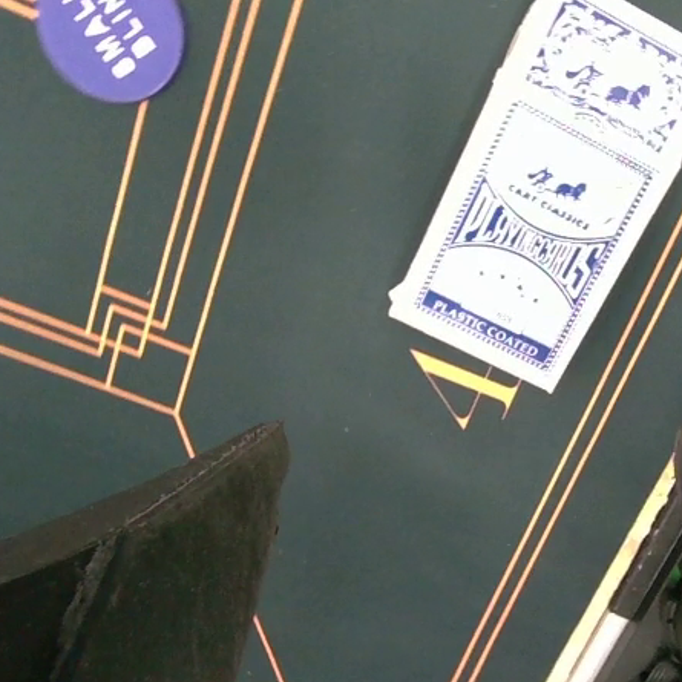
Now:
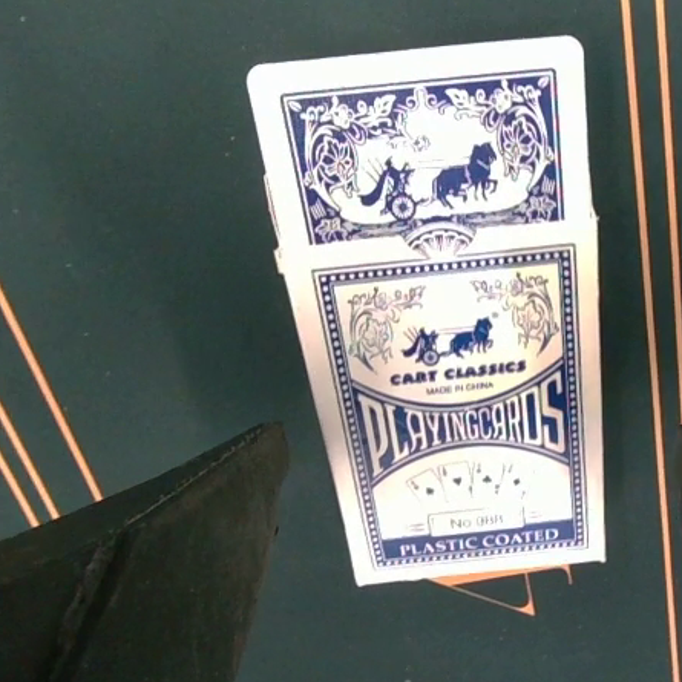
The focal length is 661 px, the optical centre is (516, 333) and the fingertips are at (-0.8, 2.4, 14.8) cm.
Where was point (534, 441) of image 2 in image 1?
[562, 280]
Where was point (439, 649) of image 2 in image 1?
[385, 415]
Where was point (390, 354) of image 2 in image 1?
[519, 170]
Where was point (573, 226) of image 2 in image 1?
[665, 162]
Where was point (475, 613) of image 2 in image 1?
[427, 403]
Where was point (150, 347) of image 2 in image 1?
[364, 83]
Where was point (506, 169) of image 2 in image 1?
[650, 107]
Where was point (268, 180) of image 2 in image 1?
[522, 27]
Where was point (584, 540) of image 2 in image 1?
[549, 368]
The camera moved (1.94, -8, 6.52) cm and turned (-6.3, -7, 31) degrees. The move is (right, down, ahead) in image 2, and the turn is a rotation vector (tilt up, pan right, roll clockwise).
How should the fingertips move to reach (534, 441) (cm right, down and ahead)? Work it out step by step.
Match in image 1: (562, 280)
Lens distortion: small
With the camera's turn undone = (562, 280) rotated by (6.3, 7, -31) degrees = (587, 170)
Parallax in y = 170 - 441 = -271 px
Pixels from centre = 170 - 333 = -163 px
Depth = (focal length × move down - pixels from centre × move ahead) / parallax = (661 × (-8) - (-163) × 6.52) / (-271) = (-5288 - (-1062.76)) / (-271) = -4225.24 / (-271) = 15.6 cm
Right of the camera = (x - centre x) × depth / focal length = (534 - 516) × 15.6 / 661 = 0.4 cm
Down from the camera = (y - centre y) × depth / focal length = (441 - 333) × 15.6 / 661 = 2.5 cm
Offset = (right, down, depth) - fingertips = (0.4, 2.5, 15.6) - (-0.8, 2.4, 14.8) = (1.2, 0.1, 0.8) cm
Between the fingers? yes
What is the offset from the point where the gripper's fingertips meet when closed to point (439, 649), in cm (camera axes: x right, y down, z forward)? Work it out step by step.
Match in image 1: (385, 415)
Lens distortion: small
With the camera's turn undone = (385, 415) rotated by (6.3, 7, -31) degrees = (505, 378)
Parallax in y = 378 - 649 = -271 px
Pixels from centre = 378 - 333 = 45 px
Depth = (focal length × move down - pixels from centre × move ahead) / parallax = (661 × (-8) - 45 × 6.52) / (-271) = (-5288 - 293.4) / (-271) = -5581.4 / (-271) = 20.6 cm
Right of the camera = (x - centre x) × depth / focal length = (439 - 516) × 20.6 / 661 = -2.4 cm
Down from the camera = (y - centre y) × depth / focal length = (649 - 333) × 20.6 / 661 = 9.8 cm
Offset = (right, down, depth) - fingertips = (-2.4, 9.8, 20.6) - (-0.8, 2.4, 14.8) = (-1.6, 7.4, 5.8) cm
Between the fingers? no
